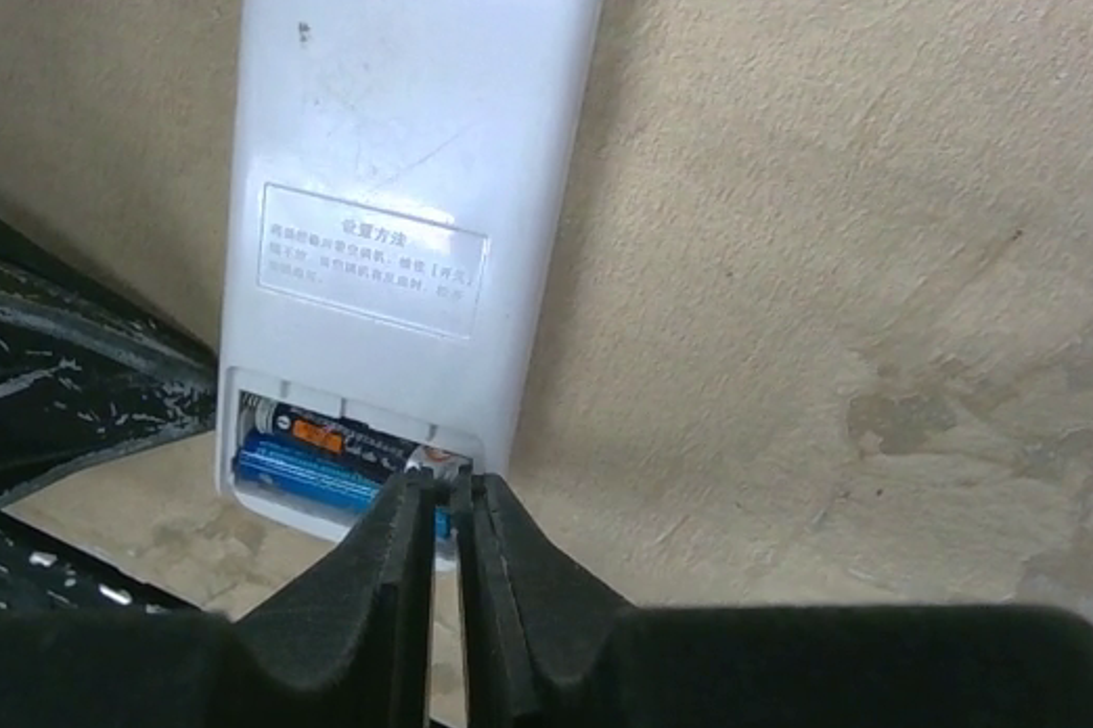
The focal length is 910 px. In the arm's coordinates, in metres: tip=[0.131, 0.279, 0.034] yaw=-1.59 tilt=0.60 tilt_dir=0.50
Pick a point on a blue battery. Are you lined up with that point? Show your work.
Blue battery: at (277, 465)
Where the gripper would land if it went straight down: (461, 461)
Error right in the image ~ -0.037 m
Error up in the image ~ -0.008 m
Image right, in the arm's axes = (cos(yaw), sin(yaw)) = (cos(-1.59), sin(-1.59)) = (-0.019, -1.000)
Image up, in the arm's axes = (-sin(yaw), cos(yaw)) = (1.000, -0.019)
Move = error right * image right + error up * image up = -0.037 * (-0.019, -1.000) + (-0.008) * (1.000, -0.019) = (-0.007, 0.037) m
Goal = tip + move = (0.131, 0.279) + (-0.007, 0.037) = (0.124, 0.316) m
Length of the move = sqrt((-0.007)**2 + 0.037**2) = 0.038 m
Lined up (within 0.02 m)? 0.038 >= 0.02, so no
